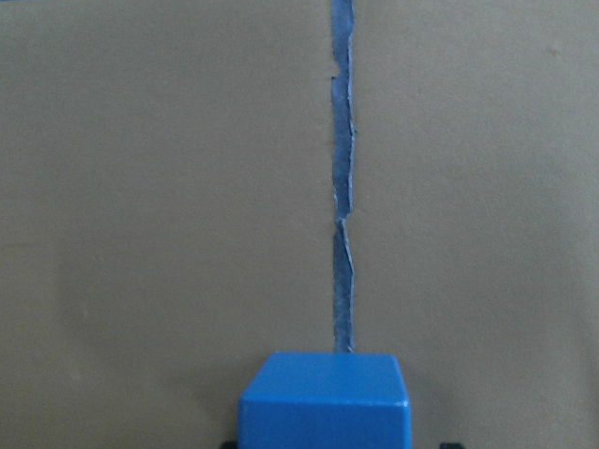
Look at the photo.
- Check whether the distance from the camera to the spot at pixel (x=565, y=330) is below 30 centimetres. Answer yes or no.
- yes
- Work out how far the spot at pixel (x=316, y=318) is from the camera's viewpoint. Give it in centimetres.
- 17.6 centimetres
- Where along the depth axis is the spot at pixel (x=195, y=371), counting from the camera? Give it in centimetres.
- 18.2 centimetres
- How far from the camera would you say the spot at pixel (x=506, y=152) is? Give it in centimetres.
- 16.8 centimetres
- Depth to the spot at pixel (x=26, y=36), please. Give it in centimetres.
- 19.5 centimetres
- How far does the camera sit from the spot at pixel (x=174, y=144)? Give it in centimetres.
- 18.5 centimetres
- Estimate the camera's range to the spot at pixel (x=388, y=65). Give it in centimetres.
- 17.5 centimetres
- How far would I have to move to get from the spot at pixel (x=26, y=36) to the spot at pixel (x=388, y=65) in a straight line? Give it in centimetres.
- 15.8 centimetres
